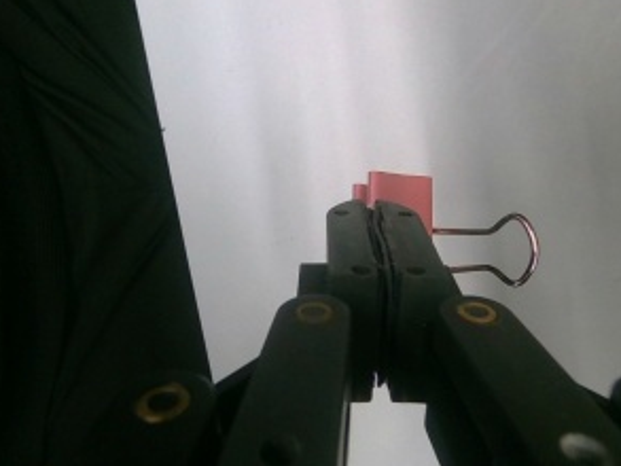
Determine the additional camera distance of pixel (x=13, y=28) over pixel (x=488, y=380). Use cm. Roughly is fine. Just the number.

27

From the camera, how far is pixel (x=255, y=77) in cm? Roughly is fine. Just the number.

24

distance from camera to pixel (x=28, y=181) in cm? Roughly is fine. Just the number.

31

